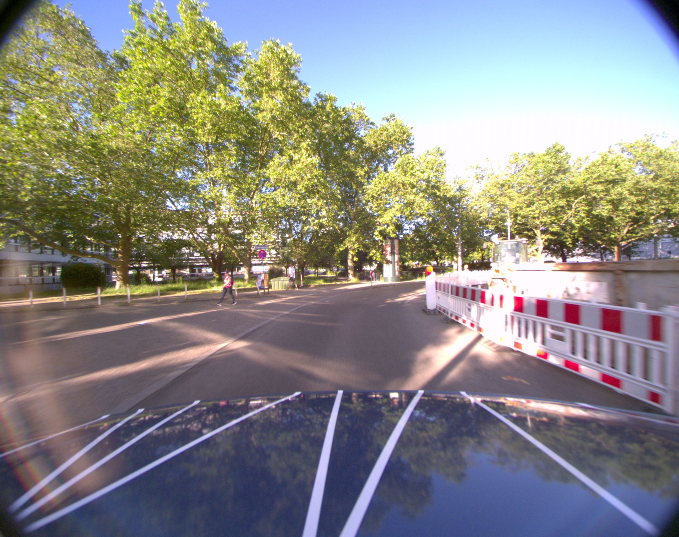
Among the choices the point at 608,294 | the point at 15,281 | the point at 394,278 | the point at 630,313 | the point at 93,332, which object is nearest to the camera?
the point at 630,313

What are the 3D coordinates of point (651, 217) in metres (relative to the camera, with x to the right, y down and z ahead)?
(36.62, -6.28, 28.10)

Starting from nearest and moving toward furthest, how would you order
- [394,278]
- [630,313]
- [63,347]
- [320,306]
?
[630,313]
[63,347]
[320,306]
[394,278]

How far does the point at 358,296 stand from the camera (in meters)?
13.3

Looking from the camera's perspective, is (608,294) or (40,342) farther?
(40,342)

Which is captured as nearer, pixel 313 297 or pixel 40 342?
pixel 40 342

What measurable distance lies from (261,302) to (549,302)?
1141 cm

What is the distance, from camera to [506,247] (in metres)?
10.5

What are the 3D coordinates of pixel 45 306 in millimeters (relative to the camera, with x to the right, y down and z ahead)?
(-16781, 1981, 13556)

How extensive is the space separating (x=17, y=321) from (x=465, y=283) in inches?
881

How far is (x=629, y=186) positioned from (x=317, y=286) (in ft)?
112

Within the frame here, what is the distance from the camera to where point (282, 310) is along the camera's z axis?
9.69 metres

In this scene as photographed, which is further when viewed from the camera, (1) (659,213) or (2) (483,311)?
(1) (659,213)

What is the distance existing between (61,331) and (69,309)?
6.79m

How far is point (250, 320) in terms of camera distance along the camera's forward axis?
7998mm

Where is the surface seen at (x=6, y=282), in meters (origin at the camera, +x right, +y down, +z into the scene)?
(-35.44, 1.14, 25.25)

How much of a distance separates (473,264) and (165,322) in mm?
35672

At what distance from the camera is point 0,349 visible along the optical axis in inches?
228

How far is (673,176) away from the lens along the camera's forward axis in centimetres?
2341

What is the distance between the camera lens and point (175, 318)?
8.64 metres

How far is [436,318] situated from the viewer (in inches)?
285

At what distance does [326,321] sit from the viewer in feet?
24.6

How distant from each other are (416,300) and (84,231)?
1138 inches
